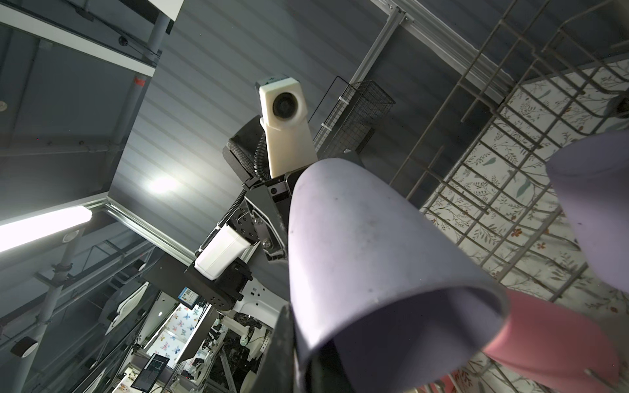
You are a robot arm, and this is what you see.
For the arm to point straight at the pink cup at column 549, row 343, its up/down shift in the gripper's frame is 110 millimeters down.
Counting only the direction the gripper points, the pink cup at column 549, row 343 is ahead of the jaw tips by 59 millimeters.
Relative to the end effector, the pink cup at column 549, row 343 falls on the right.
